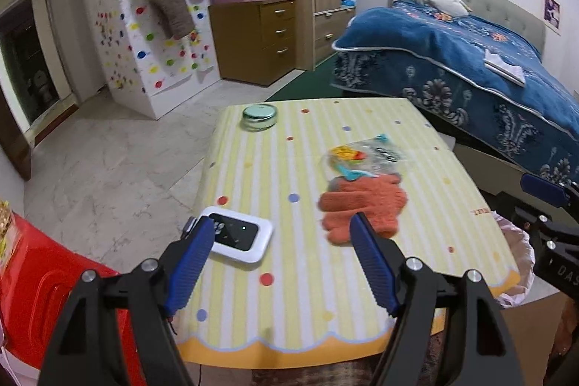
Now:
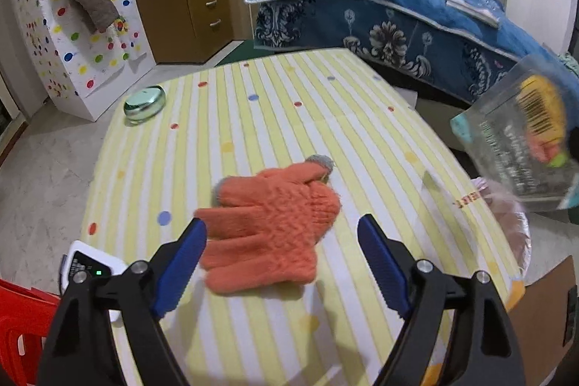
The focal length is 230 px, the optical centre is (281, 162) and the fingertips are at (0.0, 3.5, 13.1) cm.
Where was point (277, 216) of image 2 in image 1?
[379, 197]
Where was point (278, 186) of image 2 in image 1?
[379, 182]
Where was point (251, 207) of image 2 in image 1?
[364, 191]
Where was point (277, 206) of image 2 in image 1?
[379, 192]
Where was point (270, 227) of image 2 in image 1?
[375, 203]
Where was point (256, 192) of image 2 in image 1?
[367, 184]
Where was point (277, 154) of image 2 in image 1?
[368, 167]
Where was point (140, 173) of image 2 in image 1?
[266, 166]
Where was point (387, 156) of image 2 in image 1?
[432, 178]
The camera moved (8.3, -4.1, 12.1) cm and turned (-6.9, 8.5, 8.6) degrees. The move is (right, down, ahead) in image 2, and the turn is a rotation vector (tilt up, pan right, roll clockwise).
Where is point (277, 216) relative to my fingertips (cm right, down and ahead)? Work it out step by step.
In image 1: (379, 197)
Lens distortion: too large to triangulate
Estimated depth ≈ 15.0 cm
Right of the camera = (x - centre x) * depth / focal length = (277 - 281) * 15.0 / 230 = -0.3 cm
Down from the camera = (y - centre y) * depth / focal length = (216 - 162) * 15.0 / 230 = 3.5 cm
Offset = (right, down, depth) - fingertips = (-0.3, 3.5, 15.0) - (0.0, 3.5, 13.1) = (-0.3, 0.0, 1.9) cm
Would closing now pinch that exact spot? no
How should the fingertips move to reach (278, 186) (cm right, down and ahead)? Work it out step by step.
In image 1: (379, 182)
Lens distortion: too large to triangulate
Estimated depth ≈ 16.3 cm
Right of the camera = (x - centre x) * depth / focal length = (278 - 281) * 16.3 / 230 = -0.2 cm
Down from the camera = (y - centre y) * depth / focal length = (186 - 162) * 16.3 / 230 = 1.7 cm
Offset = (right, down, depth) - fingertips = (-0.2, 1.7, 16.3) - (0.0, 3.5, 13.1) = (-0.2, -1.8, 3.2) cm
Would closing now pinch that exact spot? no
